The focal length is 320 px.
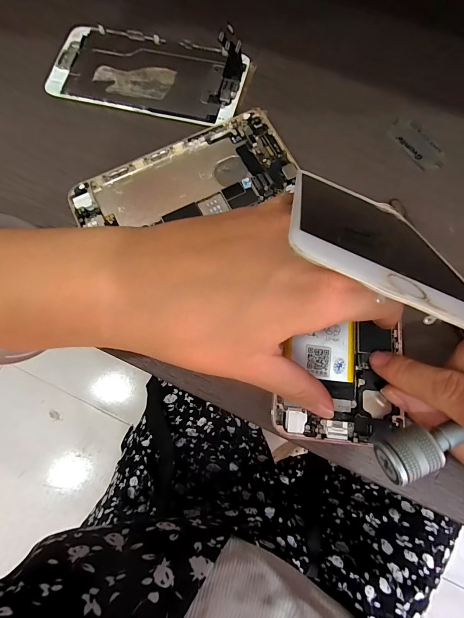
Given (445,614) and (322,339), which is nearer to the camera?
(322,339)

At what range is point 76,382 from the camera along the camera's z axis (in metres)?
1.036

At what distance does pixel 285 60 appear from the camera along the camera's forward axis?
0.752 ft

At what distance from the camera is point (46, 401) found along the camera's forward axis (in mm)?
1004

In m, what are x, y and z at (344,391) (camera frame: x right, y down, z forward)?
(0.059, 0.044, 0.167)

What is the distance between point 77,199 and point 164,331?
134mm

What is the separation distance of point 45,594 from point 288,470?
378mm

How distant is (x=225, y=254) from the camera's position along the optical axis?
111 millimetres

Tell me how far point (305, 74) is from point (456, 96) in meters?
0.106

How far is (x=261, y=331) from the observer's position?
0.362 ft

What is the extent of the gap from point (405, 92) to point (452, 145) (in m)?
0.052

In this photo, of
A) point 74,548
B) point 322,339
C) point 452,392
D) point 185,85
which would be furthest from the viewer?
point 185,85

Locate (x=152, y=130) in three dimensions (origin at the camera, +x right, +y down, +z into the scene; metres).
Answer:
(-0.054, -0.123, 0.218)

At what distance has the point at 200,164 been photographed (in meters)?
0.206

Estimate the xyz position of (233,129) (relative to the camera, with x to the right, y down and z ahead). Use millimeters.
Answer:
(1, -119, 211)

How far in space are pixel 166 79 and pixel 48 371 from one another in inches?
41.55

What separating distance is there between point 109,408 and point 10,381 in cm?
33.5

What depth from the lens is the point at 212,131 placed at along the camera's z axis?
20.8 cm

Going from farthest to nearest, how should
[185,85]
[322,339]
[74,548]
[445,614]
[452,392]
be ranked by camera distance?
[445,614]
[185,85]
[74,548]
[322,339]
[452,392]

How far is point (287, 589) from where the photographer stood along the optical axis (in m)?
0.212

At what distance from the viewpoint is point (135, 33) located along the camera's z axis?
0.232m

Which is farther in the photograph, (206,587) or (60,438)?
(60,438)

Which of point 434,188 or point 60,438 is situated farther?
point 60,438
